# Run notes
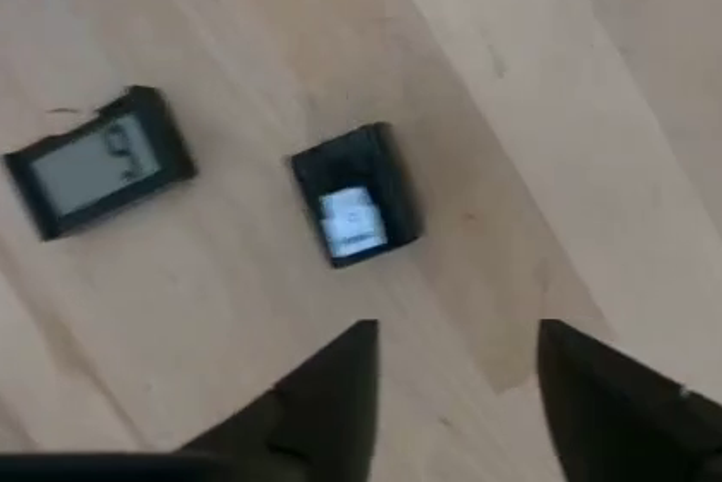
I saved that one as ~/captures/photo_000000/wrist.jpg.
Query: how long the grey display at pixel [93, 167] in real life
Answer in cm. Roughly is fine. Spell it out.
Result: six centimetres
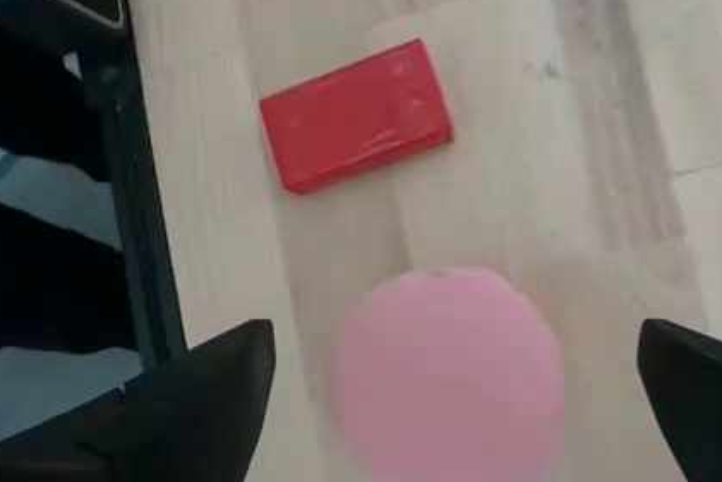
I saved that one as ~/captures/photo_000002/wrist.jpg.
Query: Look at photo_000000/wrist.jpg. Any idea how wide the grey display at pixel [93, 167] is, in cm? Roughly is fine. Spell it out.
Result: three centimetres
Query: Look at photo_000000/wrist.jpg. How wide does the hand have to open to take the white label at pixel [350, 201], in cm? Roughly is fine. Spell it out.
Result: two centimetres
